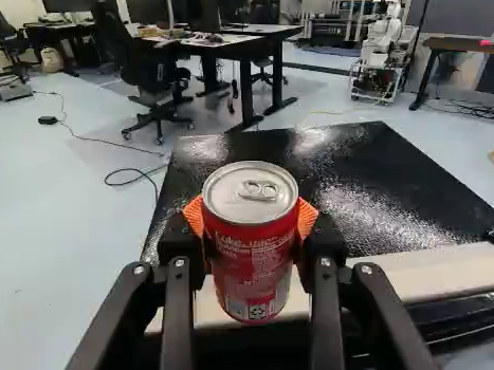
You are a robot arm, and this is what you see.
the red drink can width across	4.5cm.
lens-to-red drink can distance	14.2cm.
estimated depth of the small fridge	39.0cm.
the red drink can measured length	11.2cm.
